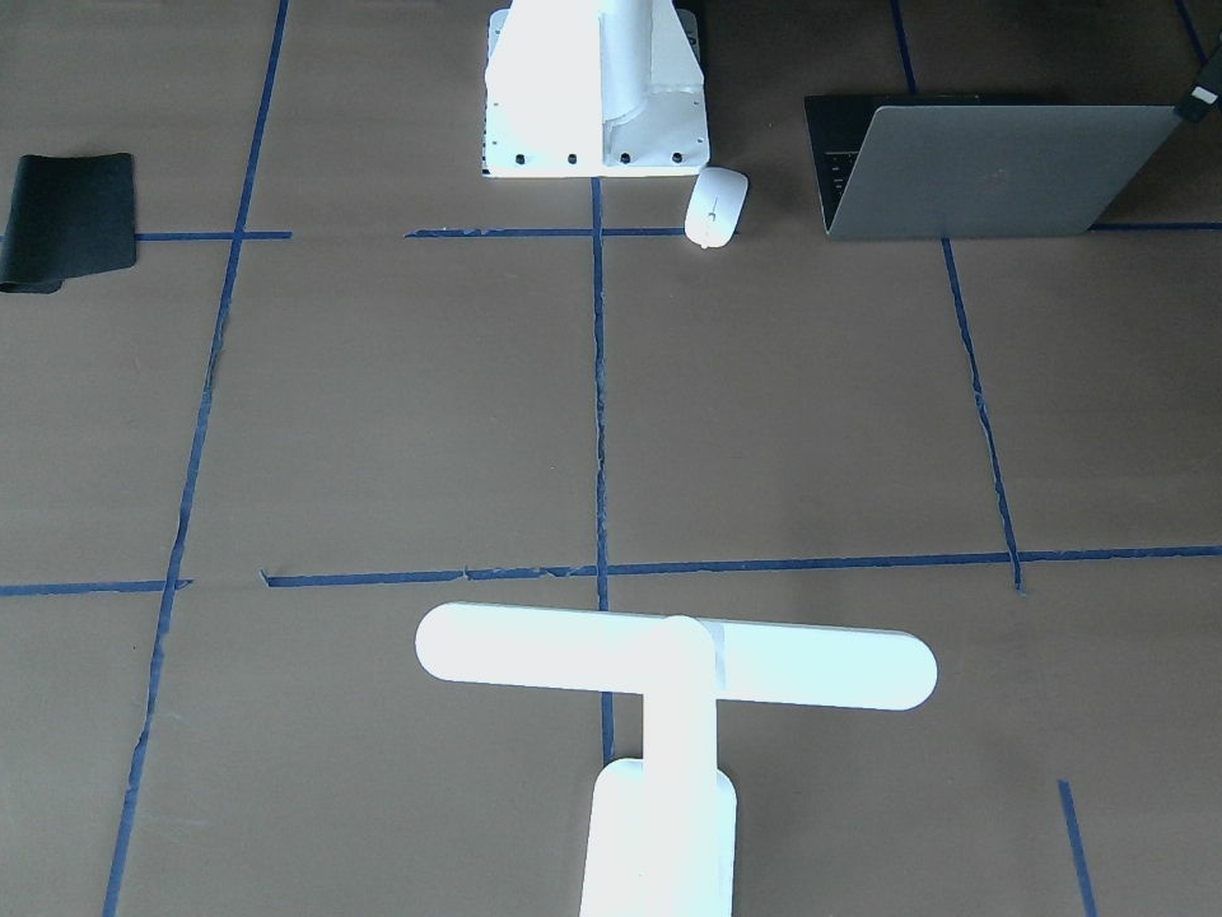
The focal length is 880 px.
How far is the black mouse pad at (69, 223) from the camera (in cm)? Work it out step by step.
True size: about 13.7 cm
Edges: (4, 223), (134, 223)
Size in the image = 134 - 4 = 130 px
Distance from the camera = focal length * true size / size in the image = 880 * 13.7 / 130 = 92.7 cm
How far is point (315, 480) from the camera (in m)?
0.86
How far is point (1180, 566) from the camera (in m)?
0.86
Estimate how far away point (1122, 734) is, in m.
0.79
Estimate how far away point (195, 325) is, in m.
0.93
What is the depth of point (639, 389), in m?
0.92
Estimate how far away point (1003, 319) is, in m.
0.97
